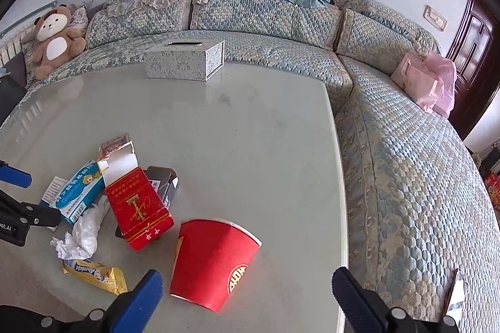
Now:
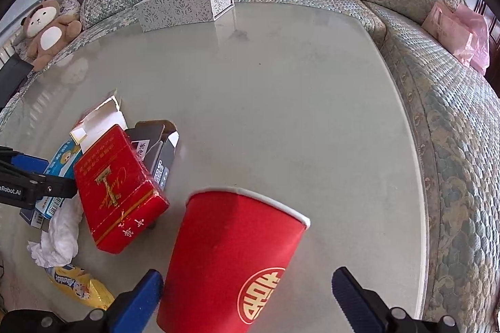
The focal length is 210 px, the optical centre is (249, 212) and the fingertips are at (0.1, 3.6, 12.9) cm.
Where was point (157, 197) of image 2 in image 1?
[170, 217]
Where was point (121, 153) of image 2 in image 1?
[145, 187]
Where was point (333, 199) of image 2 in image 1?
[277, 232]
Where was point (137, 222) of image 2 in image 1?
[155, 231]
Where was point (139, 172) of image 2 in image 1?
[159, 201]
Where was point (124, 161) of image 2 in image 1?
[148, 192]
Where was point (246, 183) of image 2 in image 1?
[224, 215]
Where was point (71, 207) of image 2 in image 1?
[94, 218]
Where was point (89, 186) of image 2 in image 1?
[121, 204]
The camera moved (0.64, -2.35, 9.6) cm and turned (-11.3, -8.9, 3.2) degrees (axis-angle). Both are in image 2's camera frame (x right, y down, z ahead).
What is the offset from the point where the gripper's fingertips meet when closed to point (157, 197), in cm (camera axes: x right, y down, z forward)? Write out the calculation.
Match in image 1: (170, 217)
Lens distortion: small
With the camera's turn undone = (170, 217) rotated by (11.3, 8.9, -3.2) degrees = (204, 179)
Disparity in x = 204 - 157 = 47 px
Pixels from centre = 204 - 249 = -45 px
Depth = (focal length * move right - pixels from centre * move ahead) / disparity = (210 * 0.64 - (-45) * 9.6) / 47 = (134.4 - (-432)) / 47 = 566.4 / 47 = 12.1 cm
Right of the camera: about -5.6 cm
Down from the camera: about -0.9 cm
Offset = (right, down, depth) - fingertips = (-5.6, -0.9, 12.1) - (0.1, 3.6, 12.9) = (-5.7, -4.5, -0.8) cm
Between the fingers? no
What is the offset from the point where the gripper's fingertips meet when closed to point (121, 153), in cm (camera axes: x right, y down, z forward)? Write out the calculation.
Match in image 1: (145, 187)
Lens distortion: too large to triangulate
Depth: about 12.5 cm
Right of the camera: about -9.1 cm
Down from the camera: about -4.2 cm
Offset = (right, down, depth) - fingertips = (-9.1, -4.2, 12.5) - (0.1, 3.6, 12.9) = (-9.2, -7.8, -0.4) cm
Between the fingers? no
